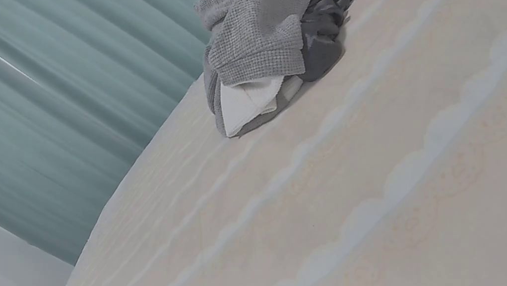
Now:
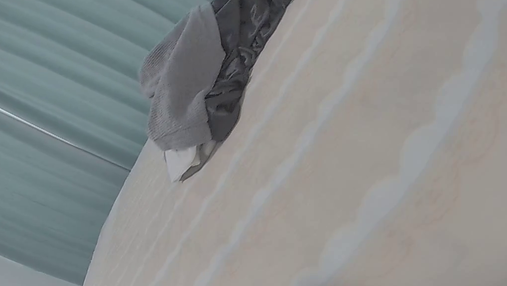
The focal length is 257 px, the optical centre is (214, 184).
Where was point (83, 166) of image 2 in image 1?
[93, 140]
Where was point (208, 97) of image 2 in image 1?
[303, 21]
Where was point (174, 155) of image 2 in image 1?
[240, 95]
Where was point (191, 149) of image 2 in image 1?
[275, 82]
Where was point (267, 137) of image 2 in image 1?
[419, 56]
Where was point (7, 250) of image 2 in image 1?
[2, 218]
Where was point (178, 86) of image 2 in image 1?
[265, 2]
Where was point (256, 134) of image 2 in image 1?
[392, 57]
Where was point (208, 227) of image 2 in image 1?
[318, 180]
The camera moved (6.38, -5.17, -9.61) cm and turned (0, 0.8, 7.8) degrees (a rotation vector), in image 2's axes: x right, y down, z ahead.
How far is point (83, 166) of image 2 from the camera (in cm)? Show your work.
Match in image 1: (93, 140)
Lens distortion: too large to triangulate
Depth: about 173.5 cm
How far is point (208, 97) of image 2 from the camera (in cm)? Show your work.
Match in image 1: (303, 21)
Lens distortion: too large to triangulate
Depth: about 30.1 cm
